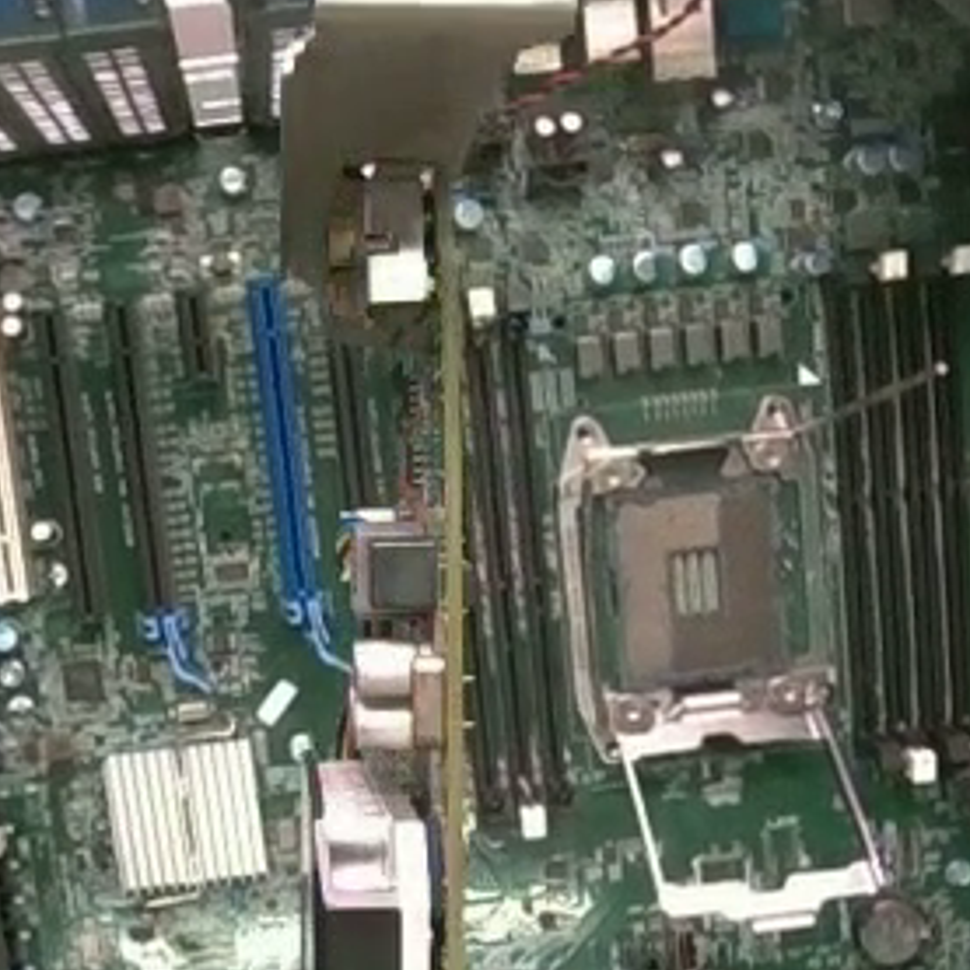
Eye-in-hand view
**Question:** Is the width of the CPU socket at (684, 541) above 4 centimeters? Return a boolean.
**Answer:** True

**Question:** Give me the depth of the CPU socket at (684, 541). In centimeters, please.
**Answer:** 40.3

